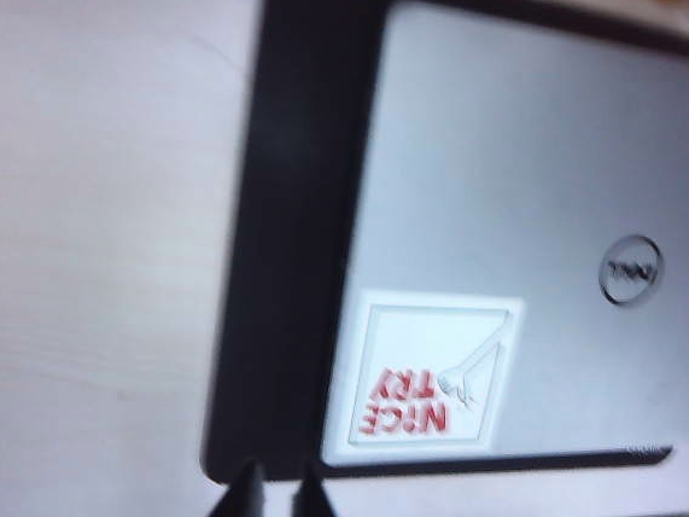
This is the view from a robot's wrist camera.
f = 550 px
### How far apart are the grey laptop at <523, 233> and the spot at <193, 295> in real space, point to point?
around 17.3 centimeters

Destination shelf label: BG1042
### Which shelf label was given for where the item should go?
BG1042

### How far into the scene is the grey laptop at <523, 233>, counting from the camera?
around 29.2 centimeters

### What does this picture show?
A blurry close-up shows a silver and black Dell laptop with a white sticker reading "NICE TRY" on its lid, with dark gripper tips at the bottom edge.

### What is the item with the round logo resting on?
It is resting on a pale, light-coloured surface.

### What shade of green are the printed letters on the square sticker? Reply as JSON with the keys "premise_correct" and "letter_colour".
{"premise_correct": false, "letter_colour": "red"}

